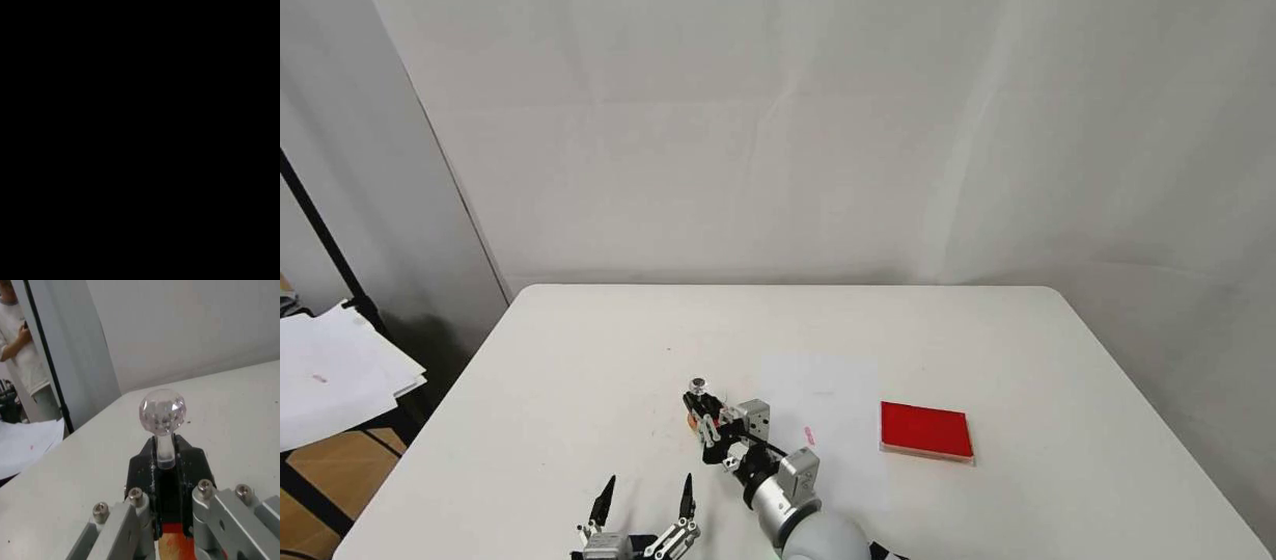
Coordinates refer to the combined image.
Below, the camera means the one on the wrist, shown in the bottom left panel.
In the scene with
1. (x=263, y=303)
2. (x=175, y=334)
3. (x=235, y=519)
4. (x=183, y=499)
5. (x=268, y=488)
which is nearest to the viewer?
(x=235, y=519)

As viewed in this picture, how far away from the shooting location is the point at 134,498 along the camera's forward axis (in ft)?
0.265

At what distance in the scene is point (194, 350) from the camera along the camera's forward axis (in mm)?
496

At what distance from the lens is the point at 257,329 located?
0.388 metres

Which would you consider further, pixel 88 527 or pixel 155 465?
pixel 155 465

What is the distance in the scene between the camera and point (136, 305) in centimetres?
56.6

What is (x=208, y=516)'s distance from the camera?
0.248ft

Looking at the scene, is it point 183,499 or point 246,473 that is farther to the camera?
point 246,473

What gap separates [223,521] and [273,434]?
0.641 feet

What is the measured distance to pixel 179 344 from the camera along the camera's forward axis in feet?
1.706

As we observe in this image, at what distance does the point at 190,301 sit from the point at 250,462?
36.9 cm

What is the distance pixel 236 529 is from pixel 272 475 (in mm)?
146

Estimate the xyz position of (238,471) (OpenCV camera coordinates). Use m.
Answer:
(0.103, 0.041, 0.191)

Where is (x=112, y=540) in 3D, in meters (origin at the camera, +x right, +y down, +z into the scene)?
(-0.009, 0.030, 0.063)

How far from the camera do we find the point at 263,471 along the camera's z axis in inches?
6.99

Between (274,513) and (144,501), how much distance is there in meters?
0.049

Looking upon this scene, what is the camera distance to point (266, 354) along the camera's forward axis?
1.276 feet
